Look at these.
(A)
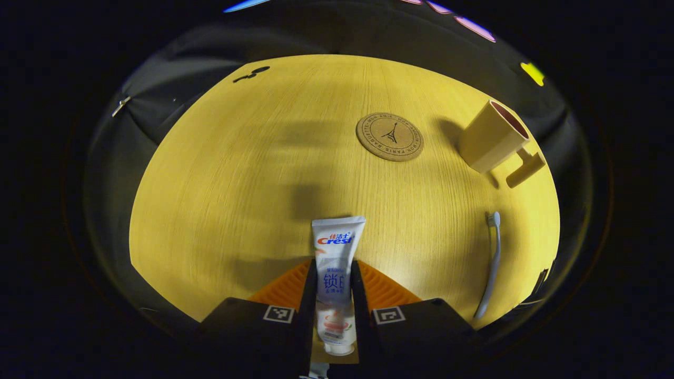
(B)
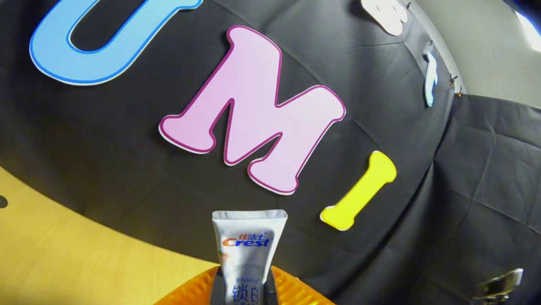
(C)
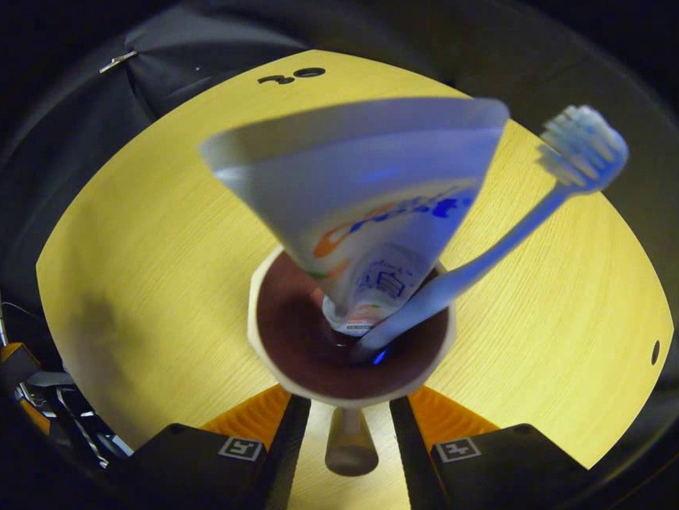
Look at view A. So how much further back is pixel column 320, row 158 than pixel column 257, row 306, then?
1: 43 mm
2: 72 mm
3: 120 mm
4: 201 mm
3
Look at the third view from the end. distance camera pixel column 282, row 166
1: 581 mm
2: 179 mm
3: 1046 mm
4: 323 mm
2
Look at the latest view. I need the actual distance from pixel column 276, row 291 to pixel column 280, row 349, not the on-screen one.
28 mm
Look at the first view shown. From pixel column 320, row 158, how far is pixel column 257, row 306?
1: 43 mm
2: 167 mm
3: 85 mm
2
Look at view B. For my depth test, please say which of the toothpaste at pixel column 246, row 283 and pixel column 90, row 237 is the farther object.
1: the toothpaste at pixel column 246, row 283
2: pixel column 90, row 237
2
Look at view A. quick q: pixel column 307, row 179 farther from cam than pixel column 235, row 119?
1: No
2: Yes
1
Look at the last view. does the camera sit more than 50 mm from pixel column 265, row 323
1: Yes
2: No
1
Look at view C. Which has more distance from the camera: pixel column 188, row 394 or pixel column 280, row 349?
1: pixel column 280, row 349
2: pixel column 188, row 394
2
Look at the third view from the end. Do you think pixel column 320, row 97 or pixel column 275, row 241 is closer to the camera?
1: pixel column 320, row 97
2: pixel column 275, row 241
2
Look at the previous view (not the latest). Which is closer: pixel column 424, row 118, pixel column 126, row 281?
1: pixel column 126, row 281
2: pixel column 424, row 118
1
